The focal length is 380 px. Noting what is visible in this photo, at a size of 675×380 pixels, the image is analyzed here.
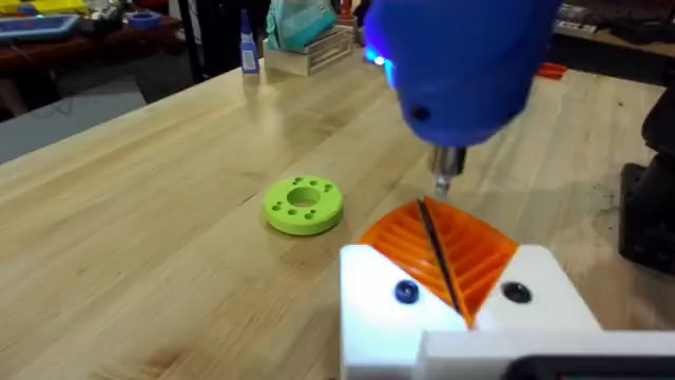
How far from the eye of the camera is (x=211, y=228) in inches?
16.35

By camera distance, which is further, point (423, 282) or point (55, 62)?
point (55, 62)

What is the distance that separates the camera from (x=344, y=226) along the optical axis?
1.389 ft

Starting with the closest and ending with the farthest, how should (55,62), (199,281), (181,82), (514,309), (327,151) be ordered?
(514,309)
(199,281)
(327,151)
(55,62)
(181,82)

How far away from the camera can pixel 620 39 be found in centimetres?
148.8

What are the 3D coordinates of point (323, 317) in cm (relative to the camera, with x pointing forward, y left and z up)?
(33.0, 1.0, -10.6)

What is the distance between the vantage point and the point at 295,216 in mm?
403

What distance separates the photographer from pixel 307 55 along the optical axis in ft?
2.458

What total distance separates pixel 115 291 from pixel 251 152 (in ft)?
0.845

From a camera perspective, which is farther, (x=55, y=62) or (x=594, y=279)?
(x=55, y=62)

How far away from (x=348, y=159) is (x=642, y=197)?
342 mm

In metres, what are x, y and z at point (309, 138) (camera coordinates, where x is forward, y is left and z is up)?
(0.576, 0.038, 0.083)

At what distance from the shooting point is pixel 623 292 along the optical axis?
360mm

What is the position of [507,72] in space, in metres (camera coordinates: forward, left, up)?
(0.093, -0.042, 0.029)

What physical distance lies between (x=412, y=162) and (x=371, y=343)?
1.480 feet

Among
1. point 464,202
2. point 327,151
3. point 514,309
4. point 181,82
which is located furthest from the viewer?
point 181,82

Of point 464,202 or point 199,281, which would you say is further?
point 464,202

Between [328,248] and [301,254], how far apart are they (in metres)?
0.029

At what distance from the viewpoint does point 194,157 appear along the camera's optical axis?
0.526 meters

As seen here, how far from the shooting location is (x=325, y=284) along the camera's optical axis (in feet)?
1.176

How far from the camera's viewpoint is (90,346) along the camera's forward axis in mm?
304

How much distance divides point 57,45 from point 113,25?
0.201 metres

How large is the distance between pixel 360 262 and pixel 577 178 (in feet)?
1.627
